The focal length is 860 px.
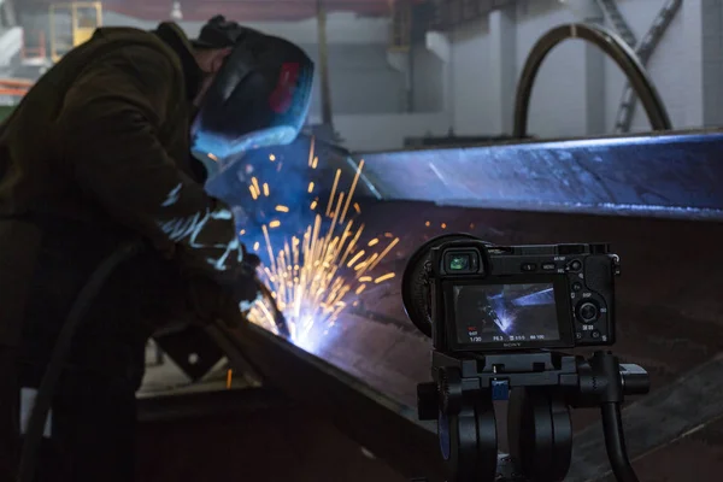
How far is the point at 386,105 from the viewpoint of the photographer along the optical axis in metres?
6.77

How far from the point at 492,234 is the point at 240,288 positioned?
0.73 meters

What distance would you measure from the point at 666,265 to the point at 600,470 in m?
0.59

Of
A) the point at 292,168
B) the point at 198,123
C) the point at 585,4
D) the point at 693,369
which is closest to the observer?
the point at 693,369

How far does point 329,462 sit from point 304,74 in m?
1.09

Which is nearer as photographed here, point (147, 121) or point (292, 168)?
point (147, 121)

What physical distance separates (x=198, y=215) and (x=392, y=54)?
4.78 meters

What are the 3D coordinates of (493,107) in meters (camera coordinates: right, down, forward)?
(0.91, -0.92, 5.93)

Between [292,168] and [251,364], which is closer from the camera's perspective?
[251,364]

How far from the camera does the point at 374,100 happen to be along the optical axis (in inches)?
268

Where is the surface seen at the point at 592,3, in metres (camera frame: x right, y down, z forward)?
(1.10, -1.13, 4.09)

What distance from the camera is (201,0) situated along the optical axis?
6.41 m

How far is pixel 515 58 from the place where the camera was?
5324 millimetres

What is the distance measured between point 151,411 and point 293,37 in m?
4.13

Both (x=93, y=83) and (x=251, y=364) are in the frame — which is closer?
(x=93, y=83)

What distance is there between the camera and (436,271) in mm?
789

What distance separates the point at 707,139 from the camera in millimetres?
1374

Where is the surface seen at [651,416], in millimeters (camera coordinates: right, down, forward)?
(360, 218, 1071)

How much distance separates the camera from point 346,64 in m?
6.88

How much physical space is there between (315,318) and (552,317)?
68.2 inches

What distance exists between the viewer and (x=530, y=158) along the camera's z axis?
193 centimetres

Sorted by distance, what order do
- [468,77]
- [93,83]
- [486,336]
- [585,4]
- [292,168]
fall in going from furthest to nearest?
[468,77] → [585,4] → [292,168] → [93,83] → [486,336]

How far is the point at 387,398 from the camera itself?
133cm
